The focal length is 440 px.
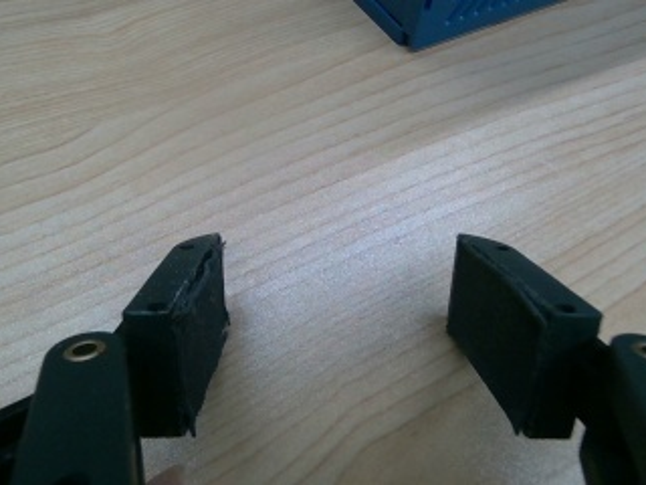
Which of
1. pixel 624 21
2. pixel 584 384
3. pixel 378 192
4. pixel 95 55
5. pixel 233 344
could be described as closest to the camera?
pixel 584 384

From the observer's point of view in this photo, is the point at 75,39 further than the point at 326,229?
Yes

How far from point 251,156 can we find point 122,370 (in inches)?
3.47

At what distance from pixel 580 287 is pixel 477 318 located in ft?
0.162

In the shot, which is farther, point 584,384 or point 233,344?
point 233,344

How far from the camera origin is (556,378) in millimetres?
69

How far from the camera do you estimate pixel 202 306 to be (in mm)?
77

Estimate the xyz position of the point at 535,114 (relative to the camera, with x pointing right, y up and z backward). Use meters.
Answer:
(0.070, 0.042, -0.148)

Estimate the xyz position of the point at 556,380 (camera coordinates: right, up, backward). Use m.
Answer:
(0.036, -0.021, -0.069)

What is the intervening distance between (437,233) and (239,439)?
0.073 m

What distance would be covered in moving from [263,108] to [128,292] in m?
0.074

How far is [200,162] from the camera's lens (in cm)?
13.2

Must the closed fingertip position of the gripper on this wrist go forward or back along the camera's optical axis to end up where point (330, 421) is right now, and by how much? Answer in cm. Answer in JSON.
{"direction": "back", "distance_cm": 1.7}

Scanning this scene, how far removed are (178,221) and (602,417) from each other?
10.3 centimetres

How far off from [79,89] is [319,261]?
0.350 ft

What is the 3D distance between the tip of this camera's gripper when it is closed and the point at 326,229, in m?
0.014

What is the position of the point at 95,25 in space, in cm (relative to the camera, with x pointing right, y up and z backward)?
(-8.9, 8.5, -16.6)

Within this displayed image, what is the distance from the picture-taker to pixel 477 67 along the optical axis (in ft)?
0.522

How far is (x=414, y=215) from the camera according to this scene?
0.413 feet

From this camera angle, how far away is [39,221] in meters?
0.119

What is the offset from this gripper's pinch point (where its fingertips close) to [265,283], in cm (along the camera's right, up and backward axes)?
(-1.7, -0.3, 0.1)

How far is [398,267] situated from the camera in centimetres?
11.7

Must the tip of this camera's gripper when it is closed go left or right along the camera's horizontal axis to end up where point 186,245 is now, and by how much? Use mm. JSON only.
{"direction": "left", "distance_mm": 29}

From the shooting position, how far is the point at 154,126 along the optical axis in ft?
0.458

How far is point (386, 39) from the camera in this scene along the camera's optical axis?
0.544 ft

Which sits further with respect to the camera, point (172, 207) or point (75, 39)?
point (75, 39)

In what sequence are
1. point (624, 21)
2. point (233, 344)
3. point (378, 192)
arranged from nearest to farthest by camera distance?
1. point (233, 344)
2. point (378, 192)
3. point (624, 21)
